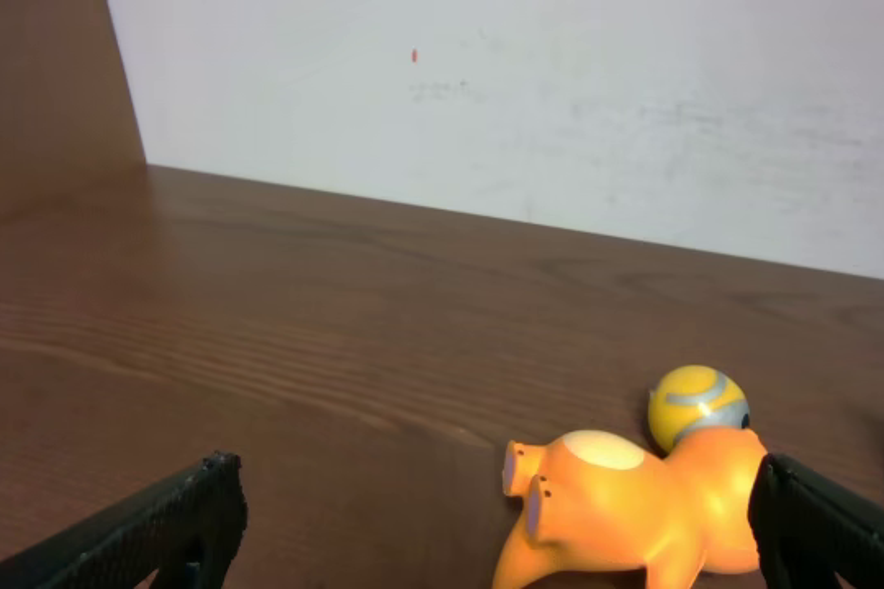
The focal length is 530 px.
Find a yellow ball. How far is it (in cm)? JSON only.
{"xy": [699, 401], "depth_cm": 30.0}
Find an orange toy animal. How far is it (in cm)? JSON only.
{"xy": [626, 509], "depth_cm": 22.0}
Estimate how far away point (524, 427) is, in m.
0.34
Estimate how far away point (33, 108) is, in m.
0.51
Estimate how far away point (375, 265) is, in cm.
50.0
